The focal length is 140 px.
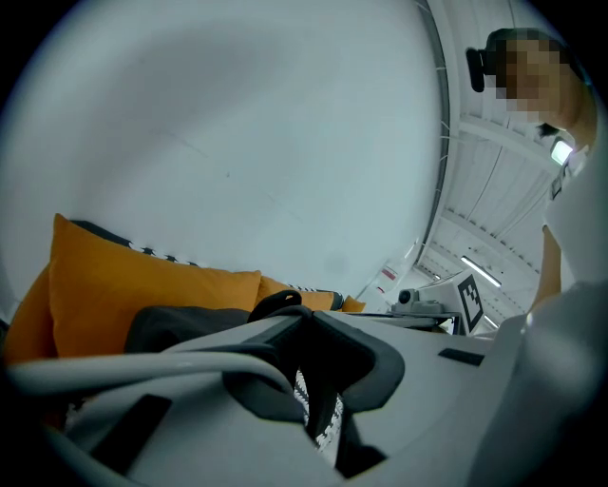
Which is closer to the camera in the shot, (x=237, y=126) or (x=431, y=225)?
(x=237, y=126)

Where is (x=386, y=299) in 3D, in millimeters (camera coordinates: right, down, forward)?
(981, 680, 1536)

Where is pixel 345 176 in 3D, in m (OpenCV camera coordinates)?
(0.170, -0.281, 0.563)

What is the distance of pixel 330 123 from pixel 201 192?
0.453m

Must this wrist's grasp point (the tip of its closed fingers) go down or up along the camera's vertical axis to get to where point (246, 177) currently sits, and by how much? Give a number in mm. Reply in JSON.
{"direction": "up", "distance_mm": 232}

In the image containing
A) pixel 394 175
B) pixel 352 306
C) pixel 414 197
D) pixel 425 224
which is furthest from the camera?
pixel 425 224

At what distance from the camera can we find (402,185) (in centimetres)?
92.7

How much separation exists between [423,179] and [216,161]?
1746 millimetres

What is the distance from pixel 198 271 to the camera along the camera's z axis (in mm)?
285

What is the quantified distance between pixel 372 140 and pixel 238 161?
588 millimetres

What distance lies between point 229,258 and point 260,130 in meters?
0.391

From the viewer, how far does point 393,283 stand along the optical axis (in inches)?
59.09

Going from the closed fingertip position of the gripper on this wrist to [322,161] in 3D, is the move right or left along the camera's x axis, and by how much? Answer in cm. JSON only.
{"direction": "right", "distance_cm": 5.4}

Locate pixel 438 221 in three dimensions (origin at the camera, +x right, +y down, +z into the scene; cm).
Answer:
(264.5, -43.4, 222.3)

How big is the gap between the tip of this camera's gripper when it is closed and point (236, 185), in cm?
37.1

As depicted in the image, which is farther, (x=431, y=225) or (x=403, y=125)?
(x=431, y=225)

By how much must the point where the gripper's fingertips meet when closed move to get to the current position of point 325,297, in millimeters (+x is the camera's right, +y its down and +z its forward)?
(103, 241, 636)

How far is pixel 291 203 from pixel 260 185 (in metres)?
0.124

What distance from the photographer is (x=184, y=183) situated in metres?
0.268

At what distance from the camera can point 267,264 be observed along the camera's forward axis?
555 millimetres

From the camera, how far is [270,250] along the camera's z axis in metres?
0.529

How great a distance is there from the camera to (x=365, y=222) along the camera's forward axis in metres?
0.846

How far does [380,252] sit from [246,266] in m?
1.298

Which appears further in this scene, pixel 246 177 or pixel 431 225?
pixel 431 225

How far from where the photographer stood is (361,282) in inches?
58.06

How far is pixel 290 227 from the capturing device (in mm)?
532

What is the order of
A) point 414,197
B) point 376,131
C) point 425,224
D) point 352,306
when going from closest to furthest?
point 376,131 < point 352,306 < point 414,197 < point 425,224
